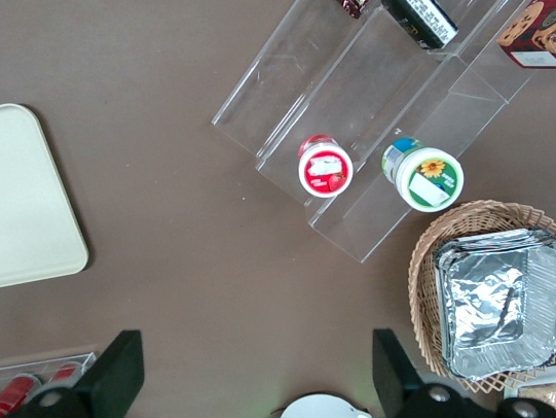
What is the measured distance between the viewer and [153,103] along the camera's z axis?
0.55m

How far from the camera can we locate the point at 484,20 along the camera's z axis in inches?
14.61

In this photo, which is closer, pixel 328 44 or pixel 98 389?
pixel 98 389

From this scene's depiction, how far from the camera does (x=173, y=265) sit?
2.064 ft

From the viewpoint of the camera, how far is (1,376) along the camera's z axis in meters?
0.70

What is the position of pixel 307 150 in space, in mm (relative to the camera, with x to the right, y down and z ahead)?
(30, -59, 402)

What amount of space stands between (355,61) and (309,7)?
111mm

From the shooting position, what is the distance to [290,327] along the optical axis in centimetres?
66.2

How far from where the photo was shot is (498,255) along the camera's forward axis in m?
0.55

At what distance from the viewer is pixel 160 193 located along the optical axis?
0.59m

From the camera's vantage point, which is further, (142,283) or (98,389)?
(142,283)

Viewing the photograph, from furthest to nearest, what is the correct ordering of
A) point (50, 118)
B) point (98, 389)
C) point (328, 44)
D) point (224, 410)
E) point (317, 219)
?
1. point (224, 410)
2. point (50, 118)
3. point (328, 44)
4. point (317, 219)
5. point (98, 389)

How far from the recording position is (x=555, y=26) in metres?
0.30

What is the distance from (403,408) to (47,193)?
627 mm

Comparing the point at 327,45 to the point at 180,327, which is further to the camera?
the point at 180,327

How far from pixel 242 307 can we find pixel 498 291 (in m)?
0.39

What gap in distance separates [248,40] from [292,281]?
14.28 inches

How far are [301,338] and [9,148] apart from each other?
533mm

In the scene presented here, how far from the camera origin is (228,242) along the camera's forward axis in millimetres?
614

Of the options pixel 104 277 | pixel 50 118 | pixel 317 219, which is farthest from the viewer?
pixel 104 277

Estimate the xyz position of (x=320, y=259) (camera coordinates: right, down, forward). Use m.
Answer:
(0.066, 0.079, 0.620)

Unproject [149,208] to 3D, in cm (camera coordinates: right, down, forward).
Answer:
(-19.3, -0.1, 59.9)

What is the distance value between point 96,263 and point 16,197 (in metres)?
0.15
